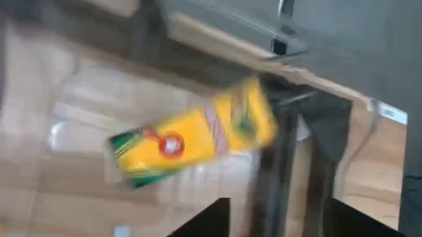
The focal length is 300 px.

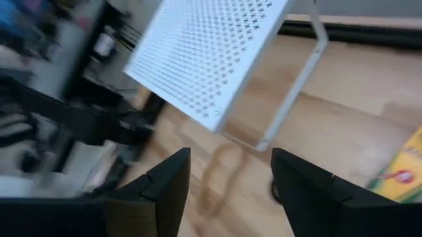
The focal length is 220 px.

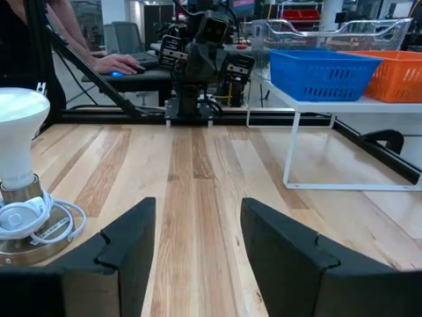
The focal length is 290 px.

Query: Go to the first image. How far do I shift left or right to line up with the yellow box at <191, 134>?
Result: That's 1.9 in left.
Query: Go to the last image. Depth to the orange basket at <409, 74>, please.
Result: The camera is 14.5 in from the orange basket at <409, 74>.
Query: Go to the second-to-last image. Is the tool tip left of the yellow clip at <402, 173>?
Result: Yes.
